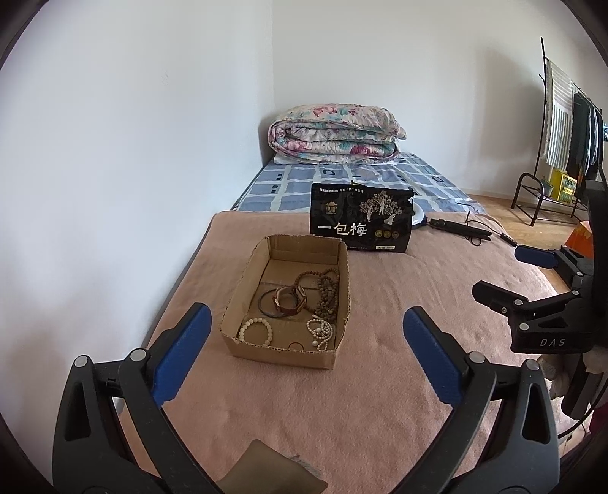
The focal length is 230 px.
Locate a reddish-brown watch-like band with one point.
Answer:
(290,300)

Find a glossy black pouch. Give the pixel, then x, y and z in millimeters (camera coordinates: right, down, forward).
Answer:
(361, 224), at (129, -34, 521)

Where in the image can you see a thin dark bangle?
[265,301]

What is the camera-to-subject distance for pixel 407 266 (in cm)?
48.7

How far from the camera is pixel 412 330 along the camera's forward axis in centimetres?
9.7

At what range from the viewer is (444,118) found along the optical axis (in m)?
1.41

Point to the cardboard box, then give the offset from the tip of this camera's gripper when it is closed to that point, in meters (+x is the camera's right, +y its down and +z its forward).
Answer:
(243, 300), offset (-0.104, 0.067, 0.249)

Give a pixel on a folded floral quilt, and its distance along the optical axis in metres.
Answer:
[334,133], 1.135 metres

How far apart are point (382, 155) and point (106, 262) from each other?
1.28m

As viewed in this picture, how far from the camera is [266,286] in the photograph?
1.466 feet

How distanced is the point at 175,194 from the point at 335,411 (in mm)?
512

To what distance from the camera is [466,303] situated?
14.93 inches

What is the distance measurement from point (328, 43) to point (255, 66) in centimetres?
70.4

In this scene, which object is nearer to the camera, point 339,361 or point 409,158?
point 339,361

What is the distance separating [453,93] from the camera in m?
1.28

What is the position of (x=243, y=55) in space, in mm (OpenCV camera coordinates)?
(-259, -779, 740)

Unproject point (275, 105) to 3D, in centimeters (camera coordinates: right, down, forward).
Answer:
(-20.5, -94.8, 145.8)

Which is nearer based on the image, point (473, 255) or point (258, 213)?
point (473, 255)

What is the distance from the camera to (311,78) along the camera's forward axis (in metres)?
1.35

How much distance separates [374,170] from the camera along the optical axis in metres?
1.12

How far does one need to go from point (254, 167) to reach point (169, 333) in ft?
3.60

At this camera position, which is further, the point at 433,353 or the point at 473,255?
the point at 473,255

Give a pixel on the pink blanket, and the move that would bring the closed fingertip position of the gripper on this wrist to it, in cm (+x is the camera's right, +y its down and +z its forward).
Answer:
(380, 380), offset (10.9, 16.7, 15.1)
